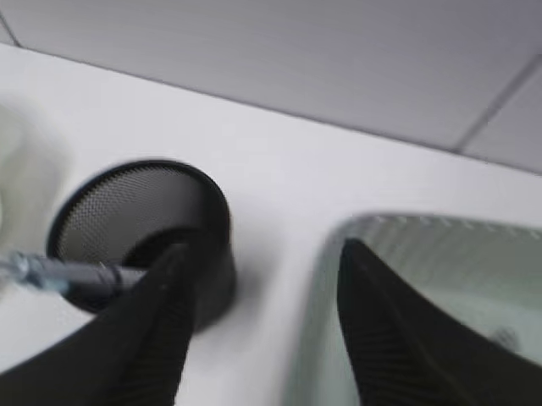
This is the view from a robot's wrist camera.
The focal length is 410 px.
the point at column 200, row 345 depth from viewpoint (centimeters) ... 26
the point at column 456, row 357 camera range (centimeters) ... 7
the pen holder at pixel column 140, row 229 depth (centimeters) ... 26
